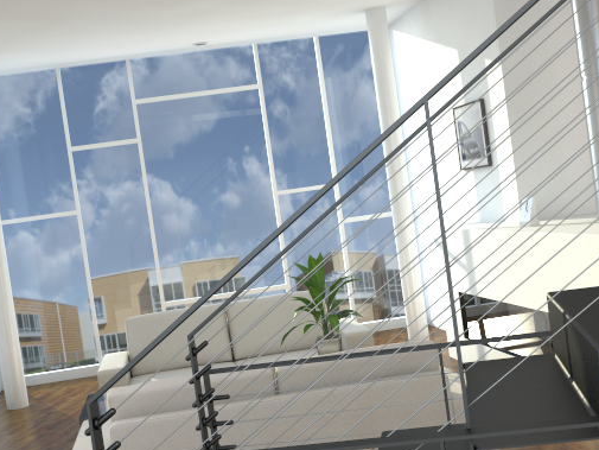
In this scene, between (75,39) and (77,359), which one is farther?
(77,359)

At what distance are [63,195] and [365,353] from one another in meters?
5.56

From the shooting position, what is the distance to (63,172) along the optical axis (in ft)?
26.7

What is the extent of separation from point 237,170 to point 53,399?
233 centimetres

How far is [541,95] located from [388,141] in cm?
158

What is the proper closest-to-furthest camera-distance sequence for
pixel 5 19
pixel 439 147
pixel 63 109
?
1. pixel 5 19
2. pixel 439 147
3. pixel 63 109

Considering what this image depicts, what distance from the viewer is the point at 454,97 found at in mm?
2809

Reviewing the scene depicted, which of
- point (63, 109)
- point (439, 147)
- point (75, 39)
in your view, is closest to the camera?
point (75, 39)

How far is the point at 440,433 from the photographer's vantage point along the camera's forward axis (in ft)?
6.41

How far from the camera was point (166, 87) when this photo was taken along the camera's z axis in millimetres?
8270

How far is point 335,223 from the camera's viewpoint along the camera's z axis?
8.49m

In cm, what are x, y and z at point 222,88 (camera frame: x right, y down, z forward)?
(-61, -108, 834)

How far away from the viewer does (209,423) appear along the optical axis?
307 cm

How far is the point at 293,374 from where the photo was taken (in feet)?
13.0

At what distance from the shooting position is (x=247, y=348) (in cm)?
650

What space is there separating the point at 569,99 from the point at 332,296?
75.1 inches

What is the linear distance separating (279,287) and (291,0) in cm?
256

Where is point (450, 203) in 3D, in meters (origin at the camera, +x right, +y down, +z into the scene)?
(1.06, -0.15, 7.46)

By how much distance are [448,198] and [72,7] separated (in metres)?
2.98

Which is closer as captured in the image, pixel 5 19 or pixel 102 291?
pixel 5 19

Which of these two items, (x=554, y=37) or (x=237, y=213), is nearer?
(x=554, y=37)

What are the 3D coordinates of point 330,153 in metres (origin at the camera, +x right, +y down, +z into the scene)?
(0.24, -0.57, 8.45)

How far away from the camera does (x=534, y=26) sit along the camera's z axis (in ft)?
9.11
